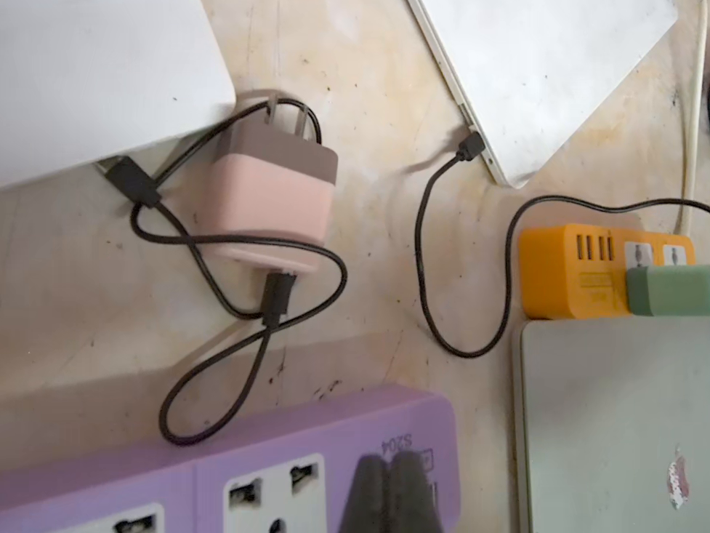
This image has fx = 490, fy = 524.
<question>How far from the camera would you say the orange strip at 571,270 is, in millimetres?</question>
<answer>It's 257 mm away.</answer>
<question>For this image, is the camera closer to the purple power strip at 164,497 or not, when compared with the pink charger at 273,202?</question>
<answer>yes</answer>
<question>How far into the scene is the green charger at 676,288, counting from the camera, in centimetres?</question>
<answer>Estimated at 26.1 cm.</answer>
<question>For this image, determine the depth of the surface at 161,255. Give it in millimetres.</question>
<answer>Close to 172 mm.</answer>
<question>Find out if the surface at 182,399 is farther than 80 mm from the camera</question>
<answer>yes</answer>
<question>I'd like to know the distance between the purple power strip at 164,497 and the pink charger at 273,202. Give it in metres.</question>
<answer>I'd say 0.085 m.</answer>
